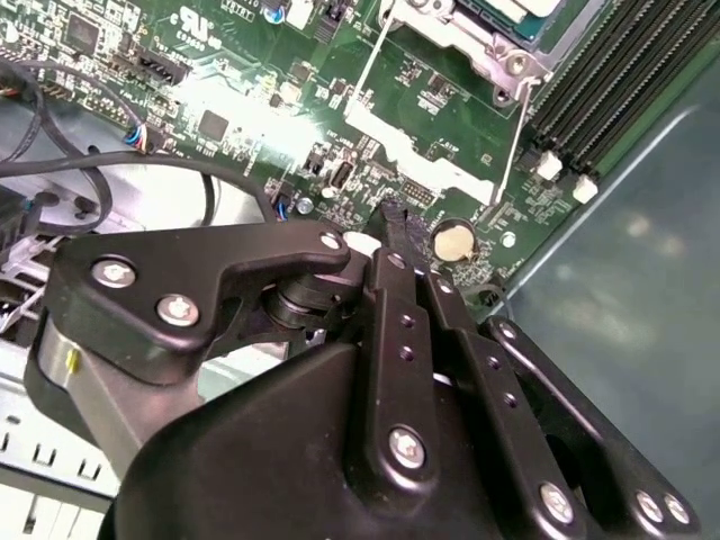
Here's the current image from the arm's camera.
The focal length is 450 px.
Input: distance from camera to point 141,403, in millimeters? Tell me briefly.
Output: Roughly 66 mm from the viewpoint.
Input: which of point 674,419 and point 50,386 does the camera see from farther away
Answer in a sentence.
Output: Point 674,419, it's more distant.
Input: i need the depth for point 113,28
Report lengths in millimeters. Tell me briefly.
Output: Maybe 174 mm.
Input: Of point 117,459 and point 347,192, is the latter farther from the camera? Return a boolean.
Output: True
